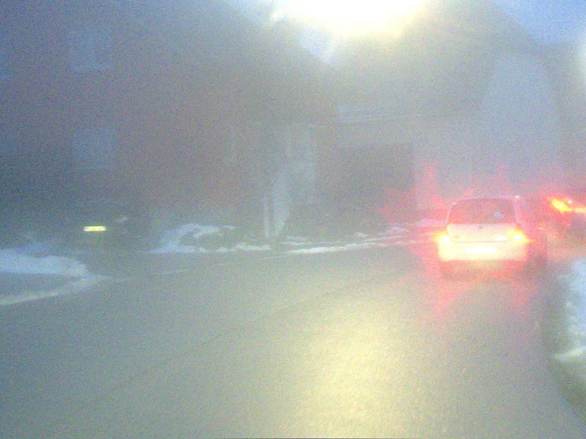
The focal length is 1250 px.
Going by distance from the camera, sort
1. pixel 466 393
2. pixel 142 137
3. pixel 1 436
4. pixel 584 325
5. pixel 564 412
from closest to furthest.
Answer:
pixel 1 436, pixel 564 412, pixel 466 393, pixel 584 325, pixel 142 137

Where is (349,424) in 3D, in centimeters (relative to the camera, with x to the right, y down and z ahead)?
(37, 136, 839)

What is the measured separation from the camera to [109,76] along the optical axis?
36047mm

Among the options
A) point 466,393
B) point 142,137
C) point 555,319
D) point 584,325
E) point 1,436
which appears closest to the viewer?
point 1,436

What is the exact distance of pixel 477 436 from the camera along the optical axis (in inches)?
319

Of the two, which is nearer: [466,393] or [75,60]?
[466,393]

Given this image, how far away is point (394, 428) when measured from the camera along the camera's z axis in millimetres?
8258

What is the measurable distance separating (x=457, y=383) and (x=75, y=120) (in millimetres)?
27637

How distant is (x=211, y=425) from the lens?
27.2 feet

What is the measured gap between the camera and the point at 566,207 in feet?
108

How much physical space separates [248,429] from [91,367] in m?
3.02

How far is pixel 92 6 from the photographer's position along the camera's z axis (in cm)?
3635

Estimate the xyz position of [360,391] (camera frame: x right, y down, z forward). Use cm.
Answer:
(53, 133, 973)

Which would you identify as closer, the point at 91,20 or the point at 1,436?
the point at 1,436

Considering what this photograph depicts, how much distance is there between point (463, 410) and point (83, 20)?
95.7 feet

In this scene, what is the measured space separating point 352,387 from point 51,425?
8.63 feet

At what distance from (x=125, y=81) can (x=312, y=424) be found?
2850 cm

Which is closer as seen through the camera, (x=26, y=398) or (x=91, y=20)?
(x=26, y=398)

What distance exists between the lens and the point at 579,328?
43.0 ft

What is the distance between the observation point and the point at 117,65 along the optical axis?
118ft

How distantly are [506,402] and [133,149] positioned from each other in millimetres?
27183

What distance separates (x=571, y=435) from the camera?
8136mm

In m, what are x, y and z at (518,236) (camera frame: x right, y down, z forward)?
(3.78, 0.29, 20.96)
